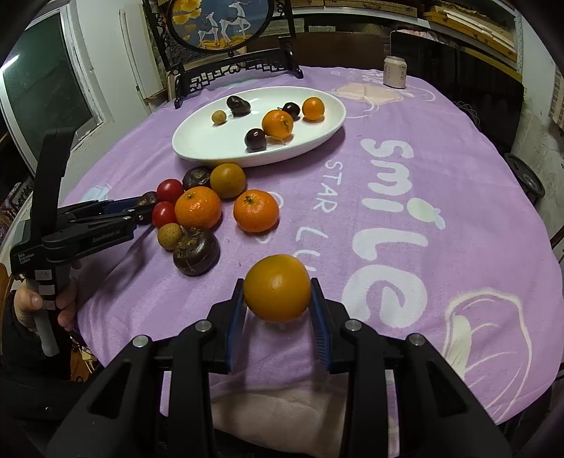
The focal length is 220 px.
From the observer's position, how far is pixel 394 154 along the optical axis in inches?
9.09

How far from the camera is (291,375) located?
0.354 feet

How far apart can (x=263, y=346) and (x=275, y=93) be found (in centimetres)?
40.1

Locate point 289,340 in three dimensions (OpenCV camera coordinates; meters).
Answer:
(0.007, 0.070, 0.125)

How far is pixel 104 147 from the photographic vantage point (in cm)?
95.4

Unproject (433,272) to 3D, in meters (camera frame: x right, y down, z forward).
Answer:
(0.121, 0.033, 0.136)

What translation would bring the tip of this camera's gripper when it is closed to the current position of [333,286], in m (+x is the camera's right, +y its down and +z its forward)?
(0.037, 0.004, 0.018)

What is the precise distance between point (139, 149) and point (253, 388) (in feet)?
1.465

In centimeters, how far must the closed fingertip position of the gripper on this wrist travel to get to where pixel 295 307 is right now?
3.1

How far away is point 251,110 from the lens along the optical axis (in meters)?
0.346

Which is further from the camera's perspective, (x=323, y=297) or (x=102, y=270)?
(x=102, y=270)

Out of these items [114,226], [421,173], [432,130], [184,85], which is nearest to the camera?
[114,226]

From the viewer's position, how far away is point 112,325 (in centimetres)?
13.3

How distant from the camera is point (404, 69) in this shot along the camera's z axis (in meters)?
0.373

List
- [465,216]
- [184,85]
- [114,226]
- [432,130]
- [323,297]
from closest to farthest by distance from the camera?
[323,297] < [114,226] < [465,216] < [432,130] < [184,85]

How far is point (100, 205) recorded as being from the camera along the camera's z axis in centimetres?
18.2

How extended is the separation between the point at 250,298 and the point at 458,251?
6.85 inches

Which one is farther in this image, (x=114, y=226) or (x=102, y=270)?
(x=102, y=270)

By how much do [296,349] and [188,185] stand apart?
189 millimetres

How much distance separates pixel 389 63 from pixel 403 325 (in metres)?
0.589

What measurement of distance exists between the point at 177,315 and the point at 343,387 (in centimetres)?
12.6

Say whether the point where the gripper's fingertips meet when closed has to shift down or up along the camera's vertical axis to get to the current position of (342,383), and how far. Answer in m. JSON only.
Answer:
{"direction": "down", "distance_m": 0.052}

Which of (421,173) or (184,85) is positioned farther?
(184,85)

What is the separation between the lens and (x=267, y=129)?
246 mm

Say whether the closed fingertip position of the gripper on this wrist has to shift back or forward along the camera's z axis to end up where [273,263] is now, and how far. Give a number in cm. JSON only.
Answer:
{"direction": "back", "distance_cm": 2.3}

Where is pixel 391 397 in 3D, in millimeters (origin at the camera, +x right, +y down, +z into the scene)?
(65, 97, 85)

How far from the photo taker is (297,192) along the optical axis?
0.691 feet
